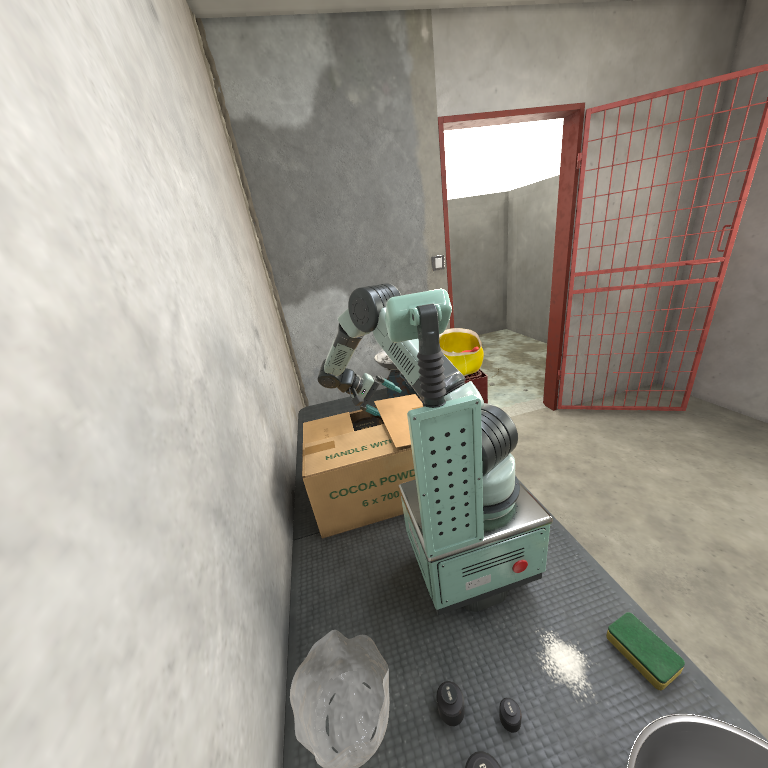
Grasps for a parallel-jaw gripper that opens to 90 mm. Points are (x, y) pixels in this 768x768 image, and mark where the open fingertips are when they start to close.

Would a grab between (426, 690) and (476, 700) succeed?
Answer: Yes

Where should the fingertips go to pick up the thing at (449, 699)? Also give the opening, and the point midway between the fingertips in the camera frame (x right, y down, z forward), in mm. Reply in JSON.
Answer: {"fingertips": [[431, 703], [469, 702]], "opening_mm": 66, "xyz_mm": [117, 556, 542]}

